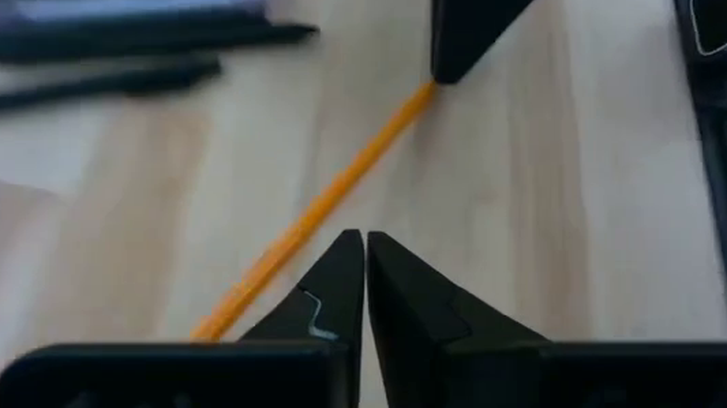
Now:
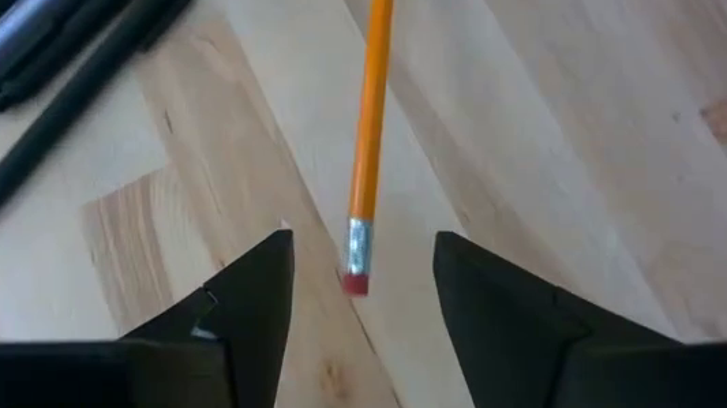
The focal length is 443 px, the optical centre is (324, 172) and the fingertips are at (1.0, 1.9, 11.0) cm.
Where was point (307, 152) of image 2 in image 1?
[186, 272]
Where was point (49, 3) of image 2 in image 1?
[95, 16]
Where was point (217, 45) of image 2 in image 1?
[185, 137]
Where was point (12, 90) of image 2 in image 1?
[0, 49]
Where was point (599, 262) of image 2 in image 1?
out of view
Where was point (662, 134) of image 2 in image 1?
out of view
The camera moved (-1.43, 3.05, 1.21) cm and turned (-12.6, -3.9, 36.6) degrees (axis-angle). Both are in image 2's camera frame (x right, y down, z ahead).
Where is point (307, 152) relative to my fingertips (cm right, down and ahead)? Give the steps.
Same point in image 1: (186, 272)
Lens distortion: small
Corrected for the turn = (186, 272) rotated by (12.6, 3.9, -36.6) degrees = (274, 228)
Parallax in y = 228 - 152 = 76 px
Pixels from centre = 228 - 172 = 56 px
Depth = (focal length * move down - pixels from centre * move ahead) / parallax = (443 * 3.05 - 56 * 1.21) / 76 = (1351.15 - 67.76) / 76 = 1283.39 / 76 = 16.9 cm
Right of the camera = (x - centre x) * depth / focal length = (307 - 324) * 16.9 / 443 = -0.6 cm
Down from the camera = (y - centre y) * depth / focal length = (152 - 172) * 16.9 / 443 = -0.8 cm
Offset = (right, down, depth) - fingertips = (-0.6, -0.8, 16.9) - (1.0, 1.9, 11.0) = (-1.6, -2.7, 5.9) cm
Would the fingertips close on that exact spot? no
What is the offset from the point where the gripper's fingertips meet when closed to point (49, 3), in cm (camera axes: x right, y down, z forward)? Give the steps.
Same point in image 1: (95, 16)
Lens distortion: small
Corrected for the turn = (95, 16) rotated by (12.6, 3.9, -36.6) degrees = (39, 83)
Parallax in y = 83 - 3 = 80 px
Pixels from centre = 83 - 172 = -89 px
Depth = (focal length * move down - pixels from centre * move ahead) / parallax = (443 * 3.05 - (-89) * 1.21) / 80 = (1351.15 - (-107.69)) / 80 = 1458.84 / 80 = 18.2 cm
Right of the camera = (x - centre x) * depth / focal length = (49 - 324) * 18.2 / 443 = -11.3 cm
Down from the camera = (y - centre y) * depth / focal length = (3 - 172) * 18.2 / 443 = -6.9 cm
Offset = (right, down, depth) - fingertips = (-11.3, -6.9, 18.2) - (1.0, 1.9, 11.0) = (-12.3, -8.8, 7.2) cm
Would the fingertips close on that exact spot? no
